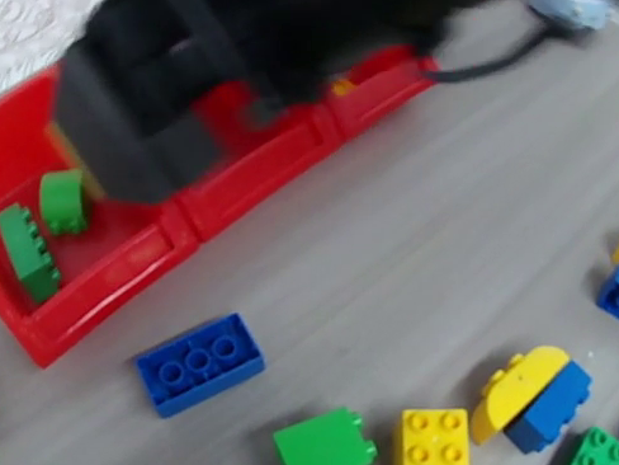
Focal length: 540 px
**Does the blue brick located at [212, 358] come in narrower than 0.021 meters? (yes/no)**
No.

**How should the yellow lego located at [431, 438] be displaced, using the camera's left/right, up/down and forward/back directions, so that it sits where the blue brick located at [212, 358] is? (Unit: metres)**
left 0.108, up 0.031 and forward 0.055

